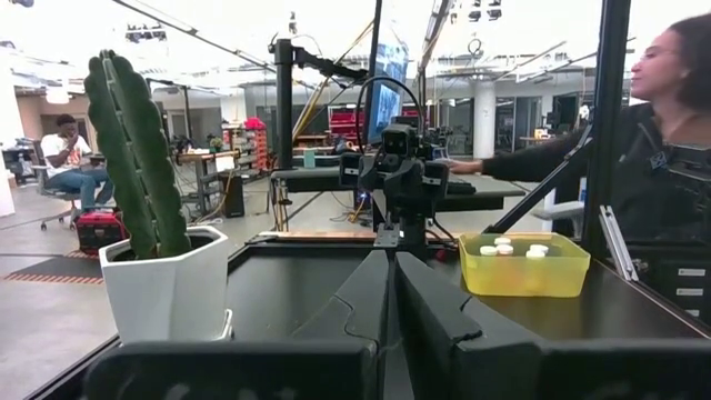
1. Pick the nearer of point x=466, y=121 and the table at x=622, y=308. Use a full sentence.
Of the two, point x=466, y=121 and the table at x=622, y=308, the one nearest the camera is the table at x=622, y=308.
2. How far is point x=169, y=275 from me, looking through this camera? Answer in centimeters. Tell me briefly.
Point x=169, y=275 lies at roughly 37.4cm from the camera.
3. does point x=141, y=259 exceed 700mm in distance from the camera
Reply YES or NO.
NO
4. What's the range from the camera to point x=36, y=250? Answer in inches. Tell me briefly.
Point x=36, y=250 appears at a camera distance of 106.7in.
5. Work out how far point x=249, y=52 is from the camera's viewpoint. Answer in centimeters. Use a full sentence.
From where the picture was taken, point x=249, y=52 is about 402.6cm away.
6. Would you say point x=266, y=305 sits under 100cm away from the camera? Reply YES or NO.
YES
